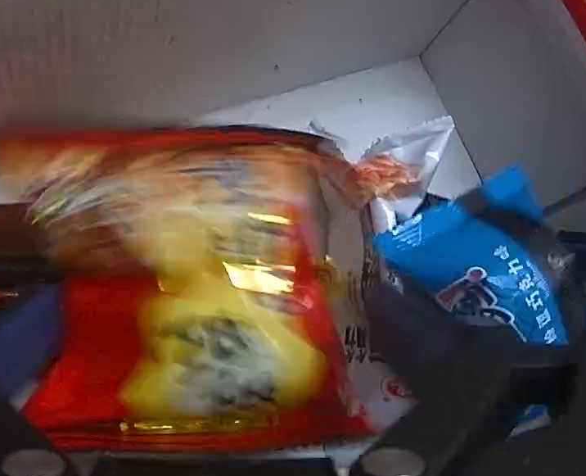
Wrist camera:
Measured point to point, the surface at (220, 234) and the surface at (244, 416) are 0.043 m apart.
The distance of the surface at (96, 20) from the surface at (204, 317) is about 0.091 m.
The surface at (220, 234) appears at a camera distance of 0.143 m.
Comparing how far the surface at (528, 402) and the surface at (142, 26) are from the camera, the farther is the surface at (142, 26).
